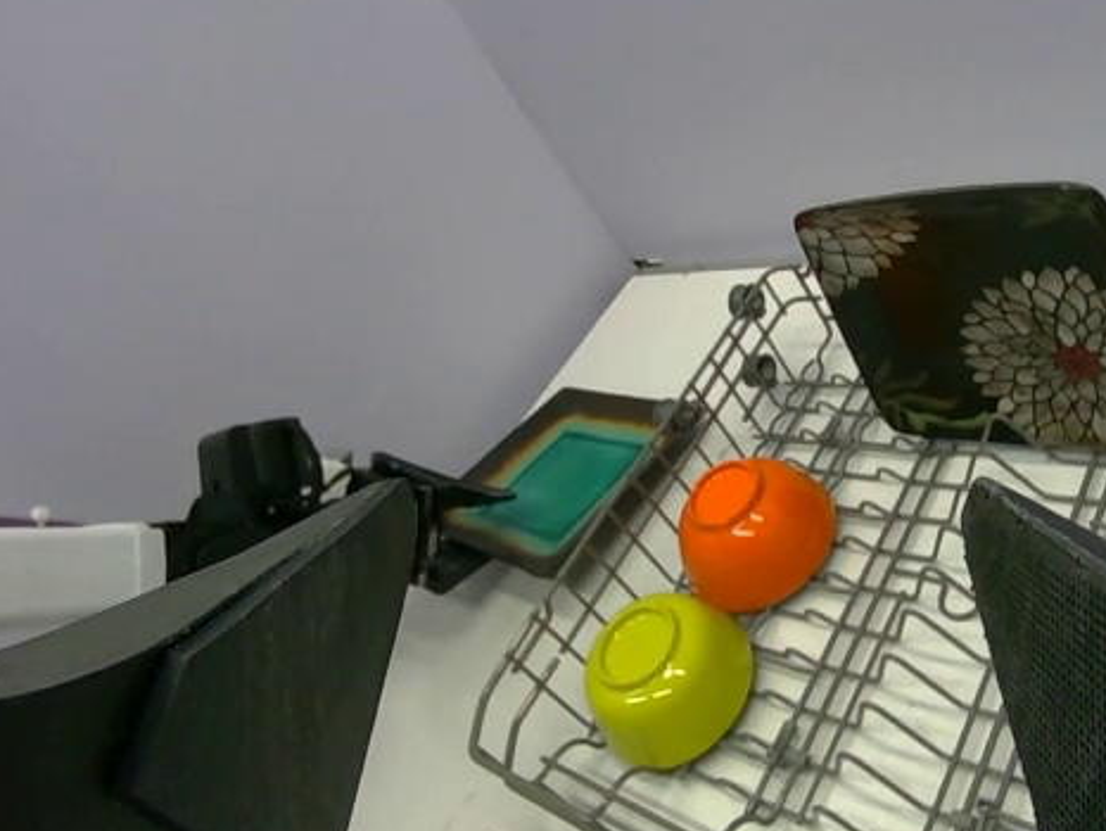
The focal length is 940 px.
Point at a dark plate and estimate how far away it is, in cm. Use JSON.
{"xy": [589, 447], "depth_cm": 84.9}
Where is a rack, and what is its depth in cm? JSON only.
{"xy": [865, 791], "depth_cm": 49.6}
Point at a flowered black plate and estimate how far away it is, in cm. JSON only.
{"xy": [986, 305], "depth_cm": 55.5}
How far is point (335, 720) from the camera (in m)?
0.116
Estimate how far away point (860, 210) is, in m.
0.549
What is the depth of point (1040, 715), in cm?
11.7
